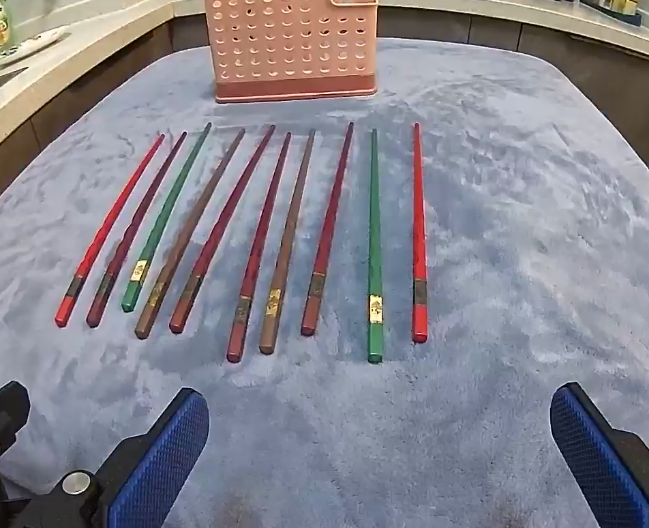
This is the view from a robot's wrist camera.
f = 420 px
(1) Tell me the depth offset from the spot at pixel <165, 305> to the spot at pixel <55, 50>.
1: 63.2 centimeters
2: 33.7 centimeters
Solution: 2: 33.7 centimeters
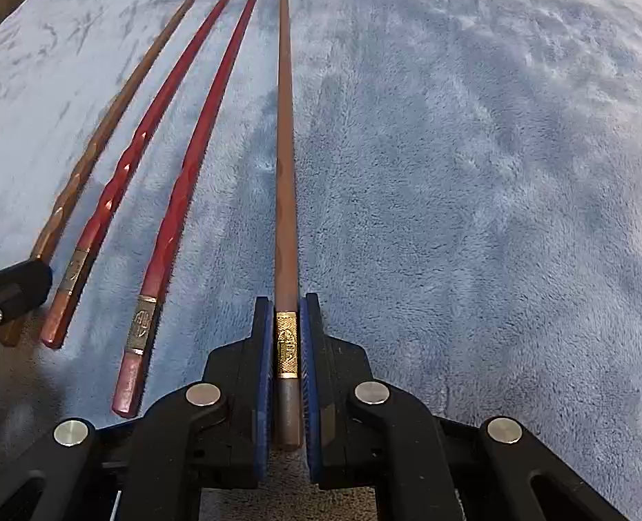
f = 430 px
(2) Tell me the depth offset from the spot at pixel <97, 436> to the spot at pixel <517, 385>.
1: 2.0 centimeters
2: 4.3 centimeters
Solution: 2: 4.3 centimeters
